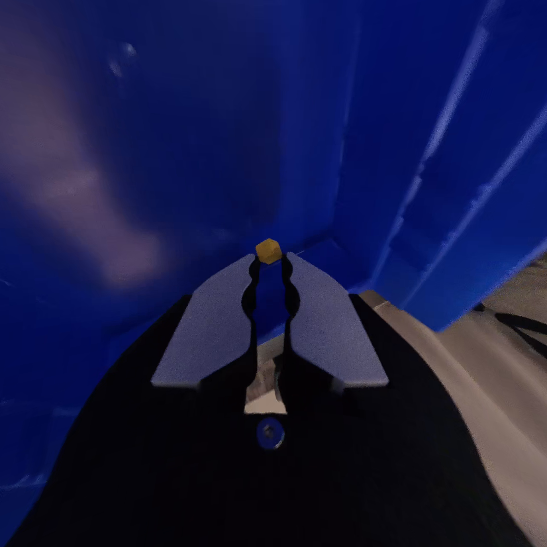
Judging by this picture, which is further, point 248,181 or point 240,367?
point 248,181

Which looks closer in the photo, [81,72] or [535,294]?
[81,72]

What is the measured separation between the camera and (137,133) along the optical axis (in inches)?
3.52

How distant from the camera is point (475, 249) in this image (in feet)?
0.321

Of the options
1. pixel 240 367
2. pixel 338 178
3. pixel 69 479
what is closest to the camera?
pixel 69 479

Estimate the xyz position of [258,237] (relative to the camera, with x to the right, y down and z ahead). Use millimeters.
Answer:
(-10, -24, 157)

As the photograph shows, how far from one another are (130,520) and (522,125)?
0.134 metres

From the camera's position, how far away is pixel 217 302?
9.0cm

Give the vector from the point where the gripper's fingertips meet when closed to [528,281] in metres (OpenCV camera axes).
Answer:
(0.486, 0.024, 0.293)

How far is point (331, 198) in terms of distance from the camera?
0.160 meters

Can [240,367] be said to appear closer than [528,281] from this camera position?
Yes

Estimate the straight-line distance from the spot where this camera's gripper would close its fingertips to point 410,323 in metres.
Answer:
0.440

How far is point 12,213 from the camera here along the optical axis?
0.295ft

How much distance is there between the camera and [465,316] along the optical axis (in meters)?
0.453

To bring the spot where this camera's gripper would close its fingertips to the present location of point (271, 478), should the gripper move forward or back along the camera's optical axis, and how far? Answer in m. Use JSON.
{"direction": "back", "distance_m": 0.100}

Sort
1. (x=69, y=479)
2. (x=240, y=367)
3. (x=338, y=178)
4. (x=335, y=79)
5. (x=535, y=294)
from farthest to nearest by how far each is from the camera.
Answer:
(x=535, y=294) → (x=338, y=178) → (x=335, y=79) → (x=240, y=367) → (x=69, y=479)

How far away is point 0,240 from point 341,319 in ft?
0.461

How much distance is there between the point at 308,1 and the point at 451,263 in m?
0.122

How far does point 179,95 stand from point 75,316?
133mm

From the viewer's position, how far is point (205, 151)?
0.342ft

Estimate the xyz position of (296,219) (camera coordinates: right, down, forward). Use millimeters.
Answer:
(16, -38, 160)

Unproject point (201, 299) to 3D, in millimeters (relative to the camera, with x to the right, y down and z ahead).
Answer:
(-29, 11, 92)

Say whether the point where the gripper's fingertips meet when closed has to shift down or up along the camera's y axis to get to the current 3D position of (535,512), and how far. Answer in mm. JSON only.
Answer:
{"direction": "down", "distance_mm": 300}

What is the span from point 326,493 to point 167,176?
120 mm

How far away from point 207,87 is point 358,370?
113 millimetres

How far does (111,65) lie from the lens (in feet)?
0.243

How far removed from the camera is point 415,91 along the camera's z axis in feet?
0.291
